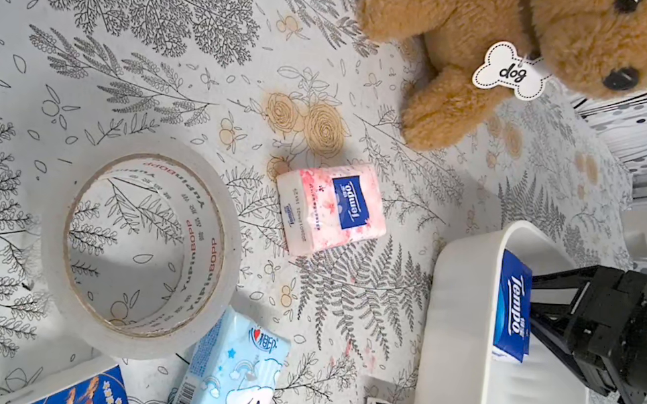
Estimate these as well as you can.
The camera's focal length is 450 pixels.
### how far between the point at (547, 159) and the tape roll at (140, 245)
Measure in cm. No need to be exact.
53 centimeters or so.

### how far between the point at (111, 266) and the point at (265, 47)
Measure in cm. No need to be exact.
18 centimeters or so.

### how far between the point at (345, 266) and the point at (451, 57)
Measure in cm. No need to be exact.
18 centimeters or so.

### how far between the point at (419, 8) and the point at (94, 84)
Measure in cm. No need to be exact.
26 centimeters or so.

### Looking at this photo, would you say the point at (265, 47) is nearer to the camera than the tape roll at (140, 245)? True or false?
False

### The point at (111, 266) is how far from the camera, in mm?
Somewhere near 226 millimeters.

